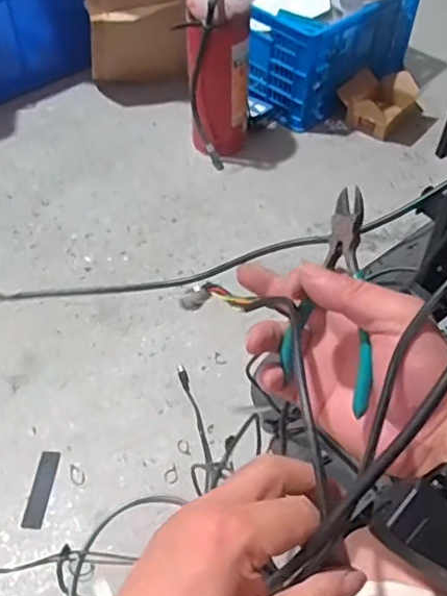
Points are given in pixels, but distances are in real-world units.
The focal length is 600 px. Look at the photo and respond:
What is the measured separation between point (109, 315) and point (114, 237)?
20.1 cm

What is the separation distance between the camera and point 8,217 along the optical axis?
1.318m

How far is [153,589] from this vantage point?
0.900 ft

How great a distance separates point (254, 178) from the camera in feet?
4.549

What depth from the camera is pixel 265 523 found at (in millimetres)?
289

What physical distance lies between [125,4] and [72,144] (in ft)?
1.171

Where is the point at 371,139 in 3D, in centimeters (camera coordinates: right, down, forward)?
(35.8, -38.5, 144.8)

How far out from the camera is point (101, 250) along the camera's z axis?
1245mm

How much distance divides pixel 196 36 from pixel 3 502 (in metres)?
0.957

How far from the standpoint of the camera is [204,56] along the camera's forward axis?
1.256 metres

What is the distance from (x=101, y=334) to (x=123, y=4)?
0.830 m

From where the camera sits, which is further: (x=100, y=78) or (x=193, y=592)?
(x=100, y=78)

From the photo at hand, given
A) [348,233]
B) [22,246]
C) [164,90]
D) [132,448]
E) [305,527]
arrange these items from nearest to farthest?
[305,527]
[348,233]
[132,448]
[22,246]
[164,90]

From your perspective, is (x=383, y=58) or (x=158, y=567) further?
(x=383, y=58)

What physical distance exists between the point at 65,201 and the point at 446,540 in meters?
1.216

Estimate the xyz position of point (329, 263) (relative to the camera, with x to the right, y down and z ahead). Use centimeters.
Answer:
(6.7, -2.2, 37.7)

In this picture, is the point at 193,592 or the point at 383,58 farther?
the point at 383,58

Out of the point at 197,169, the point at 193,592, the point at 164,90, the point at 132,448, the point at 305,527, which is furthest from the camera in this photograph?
the point at 164,90

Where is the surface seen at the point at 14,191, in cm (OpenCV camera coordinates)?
(-48.0, -24.5, 136.9)

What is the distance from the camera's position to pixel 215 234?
1.295m

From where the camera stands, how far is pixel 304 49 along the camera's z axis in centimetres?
135.0

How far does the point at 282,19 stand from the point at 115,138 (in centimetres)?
49.1

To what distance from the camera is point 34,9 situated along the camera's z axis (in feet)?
4.984
